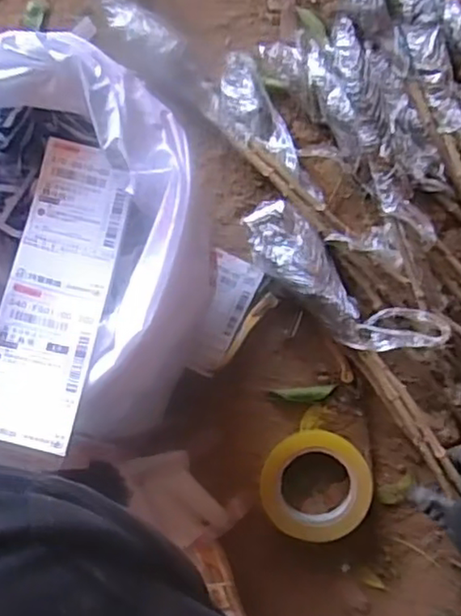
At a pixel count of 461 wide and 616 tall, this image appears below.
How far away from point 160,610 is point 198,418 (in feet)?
1.323

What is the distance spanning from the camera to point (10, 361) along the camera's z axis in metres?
0.481

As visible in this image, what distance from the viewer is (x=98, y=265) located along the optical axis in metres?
0.530

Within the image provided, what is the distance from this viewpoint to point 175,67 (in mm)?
689

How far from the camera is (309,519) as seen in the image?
649mm

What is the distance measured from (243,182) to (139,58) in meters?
0.161

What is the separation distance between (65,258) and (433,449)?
1.305 feet

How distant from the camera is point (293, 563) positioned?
688mm

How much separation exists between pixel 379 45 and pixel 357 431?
1.281ft

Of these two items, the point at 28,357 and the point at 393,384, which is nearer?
the point at 28,357

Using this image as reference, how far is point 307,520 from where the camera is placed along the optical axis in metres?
0.648

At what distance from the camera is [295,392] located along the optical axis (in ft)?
2.264

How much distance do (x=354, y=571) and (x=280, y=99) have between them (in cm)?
51.4

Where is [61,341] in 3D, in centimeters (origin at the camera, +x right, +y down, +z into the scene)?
(-13.2, 2.9, 49.8)

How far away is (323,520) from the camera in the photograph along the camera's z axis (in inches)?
25.47

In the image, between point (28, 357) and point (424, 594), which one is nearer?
point (28, 357)

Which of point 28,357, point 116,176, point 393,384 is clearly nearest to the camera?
point 28,357

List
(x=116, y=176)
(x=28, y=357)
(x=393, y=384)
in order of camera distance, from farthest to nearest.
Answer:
(x=393, y=384), (x=116, y=176), (x=28, y=357)

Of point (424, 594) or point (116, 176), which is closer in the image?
point (116, 176)

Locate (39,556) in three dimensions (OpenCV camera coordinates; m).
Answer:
(-0.080, 0.104, 0.253)

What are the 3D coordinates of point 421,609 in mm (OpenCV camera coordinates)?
(211, 337, 678)

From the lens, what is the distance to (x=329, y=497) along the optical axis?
0.687m

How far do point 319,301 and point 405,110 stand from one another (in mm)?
221
